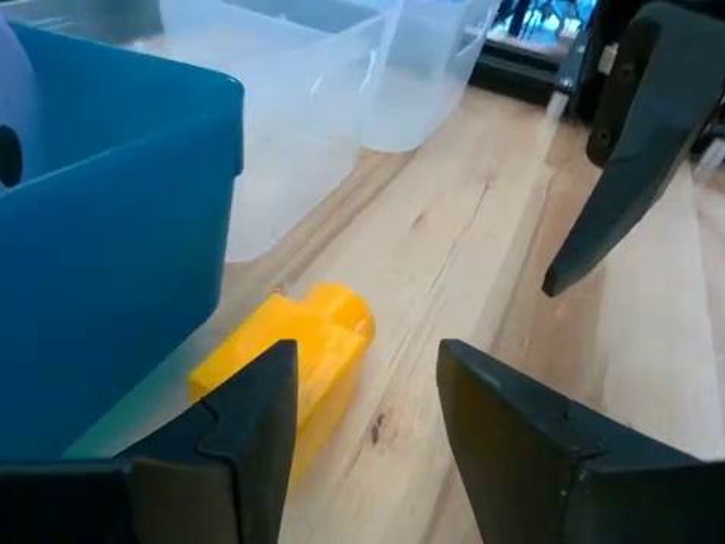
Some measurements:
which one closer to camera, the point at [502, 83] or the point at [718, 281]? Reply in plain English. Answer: The point at [718, 281] is closest.
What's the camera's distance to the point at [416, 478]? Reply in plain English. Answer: It's about 139 mm away.
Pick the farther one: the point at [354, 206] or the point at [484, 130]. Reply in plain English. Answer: My answer is the point at [484, 130].
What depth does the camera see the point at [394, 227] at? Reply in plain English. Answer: 232 mm.
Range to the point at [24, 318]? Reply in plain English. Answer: Maybe 85 mm.
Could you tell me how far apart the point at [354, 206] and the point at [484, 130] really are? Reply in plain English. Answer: My estimate is 143 mm.
